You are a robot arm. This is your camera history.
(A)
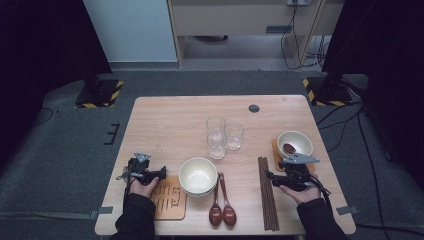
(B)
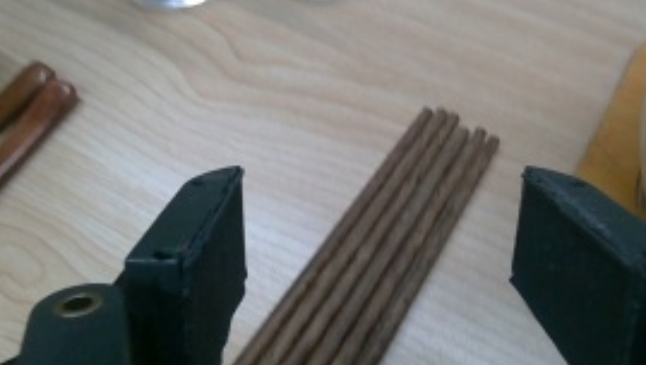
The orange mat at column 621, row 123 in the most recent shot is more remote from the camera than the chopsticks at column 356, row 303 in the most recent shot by 2.7 cm.
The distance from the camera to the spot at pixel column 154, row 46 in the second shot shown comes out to 24.2 cm.
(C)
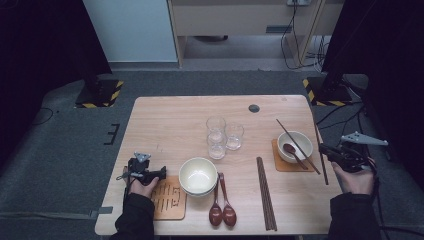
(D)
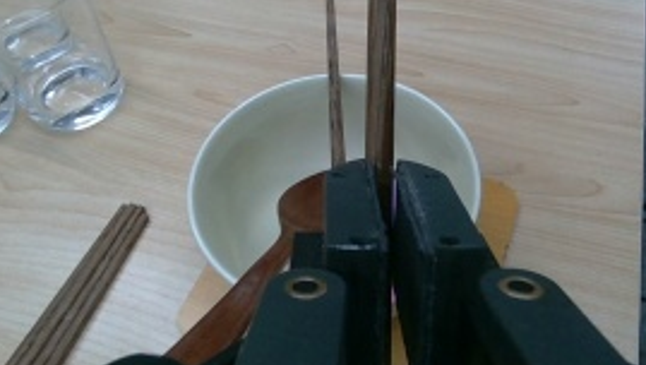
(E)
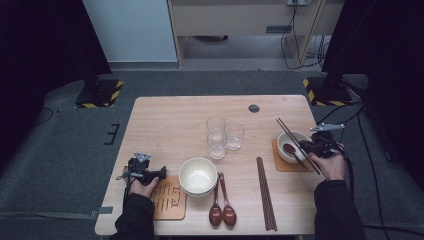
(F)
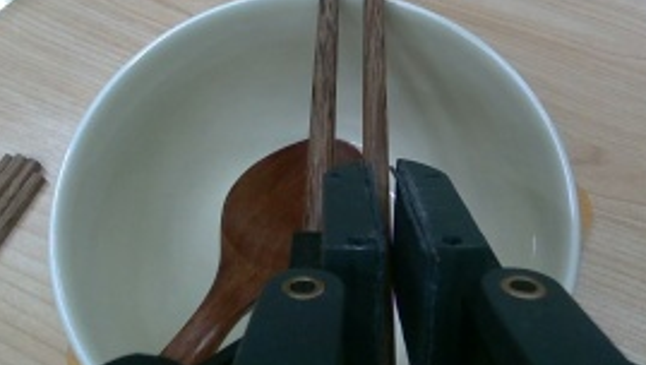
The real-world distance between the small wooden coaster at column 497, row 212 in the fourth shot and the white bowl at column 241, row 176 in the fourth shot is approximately 13.5 cm.
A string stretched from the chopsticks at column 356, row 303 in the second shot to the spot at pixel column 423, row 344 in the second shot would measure 2.4 cm.
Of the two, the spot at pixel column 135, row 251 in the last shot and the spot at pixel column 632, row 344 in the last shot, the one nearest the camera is the spot at pixel column 135, row 251 in the last shot.
